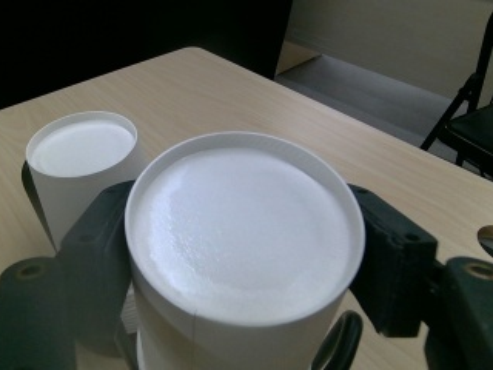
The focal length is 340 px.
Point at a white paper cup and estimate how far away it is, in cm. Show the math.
Pixel: (83, 151)
Opposite edges: (37, 190), (141, 156)
Size in pixels = sqrt((141 - 37)^2 + (190 - 156)^2) = 109 px
Physical size ≈ 5.1 cm
Depth = focal length * physical size / size in pixels = 340 * 5.1 / 109 = 15.9 cm
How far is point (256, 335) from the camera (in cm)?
6.6
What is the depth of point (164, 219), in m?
0.08
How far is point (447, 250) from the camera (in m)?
0.30
